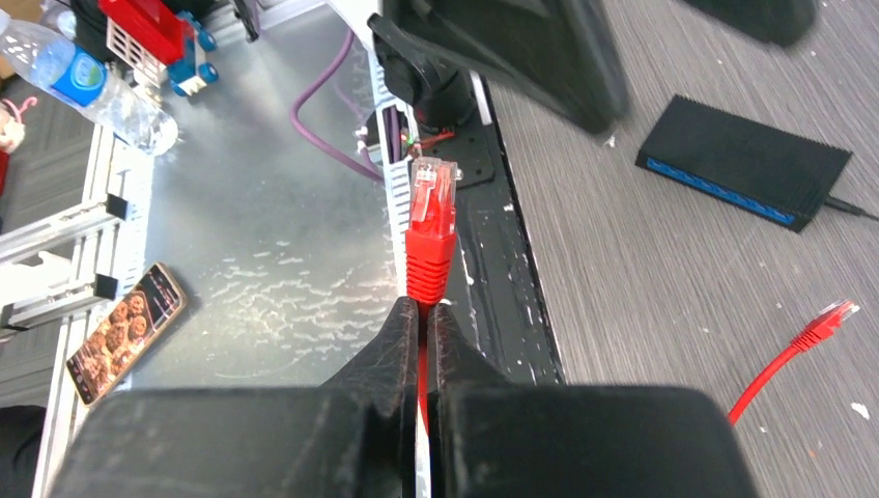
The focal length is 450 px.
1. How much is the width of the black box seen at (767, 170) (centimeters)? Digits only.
7.0
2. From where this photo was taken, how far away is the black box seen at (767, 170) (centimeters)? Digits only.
35.5
